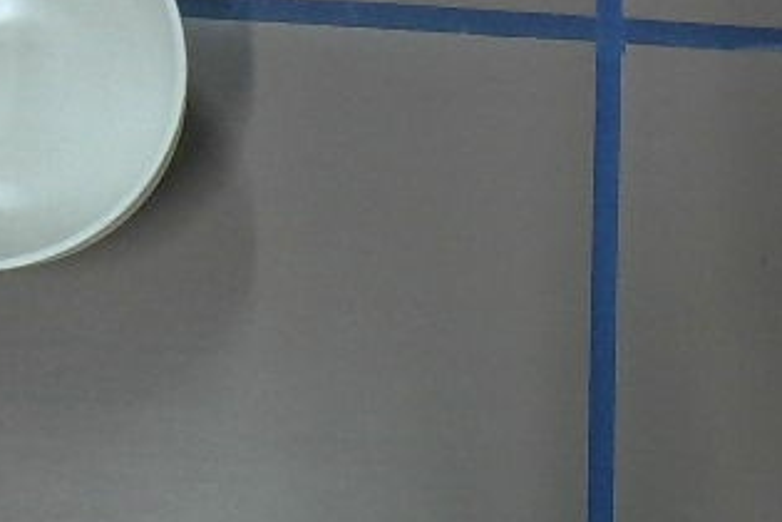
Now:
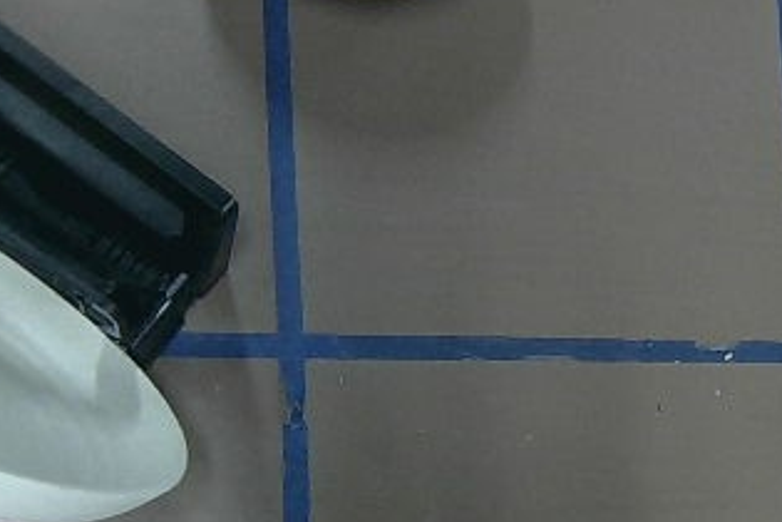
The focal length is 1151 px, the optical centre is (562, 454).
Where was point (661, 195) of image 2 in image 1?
[407, 461]
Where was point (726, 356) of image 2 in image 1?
out of view
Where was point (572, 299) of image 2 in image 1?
out of view
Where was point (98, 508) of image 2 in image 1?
out of view
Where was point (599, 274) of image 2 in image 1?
out of view
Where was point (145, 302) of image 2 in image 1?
out of view
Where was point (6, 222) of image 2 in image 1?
out of view
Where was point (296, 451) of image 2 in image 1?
out of view
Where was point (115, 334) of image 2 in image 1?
out of view
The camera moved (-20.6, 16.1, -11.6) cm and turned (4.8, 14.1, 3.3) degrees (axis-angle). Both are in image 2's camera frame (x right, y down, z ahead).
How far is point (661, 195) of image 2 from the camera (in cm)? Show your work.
Same point in image 1: (407, 461)
Lens distortion: small
Corrected for the turn = (407, 461) rotated by (-4.8, -14.1, -3.3) degrees = (105, 580)
Disparity in x = 105 - 661 = -556 px
Pixels from centre = 105 - 562 = -457 px
Depth = (focal length × move right - pixels from centre × move ahead) / disparity = (1151 × (-20.6) - (-457) × (-11.6)) / (-556) = (-23710.6 - 5301.2) / (-556) = -29011.8 / (-556) = 52.2 cm
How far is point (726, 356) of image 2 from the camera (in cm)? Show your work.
Same point in image 1: out of view, so can't triangulate
Estimated depth ≈ 52.0 cm
